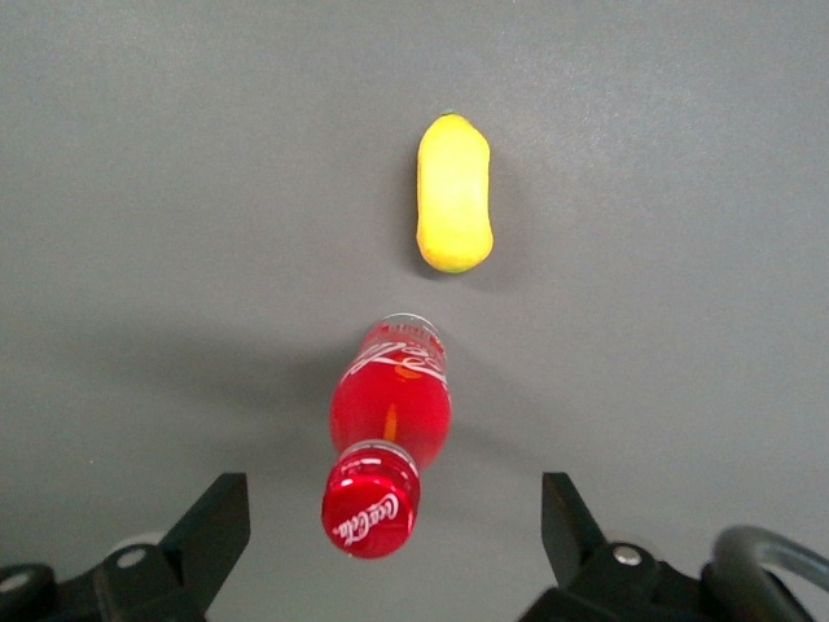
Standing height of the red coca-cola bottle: 186 mm.
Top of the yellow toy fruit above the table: 50 mm.
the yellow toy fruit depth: 259 mm.
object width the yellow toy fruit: 36 mm.
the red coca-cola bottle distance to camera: 181 mm.
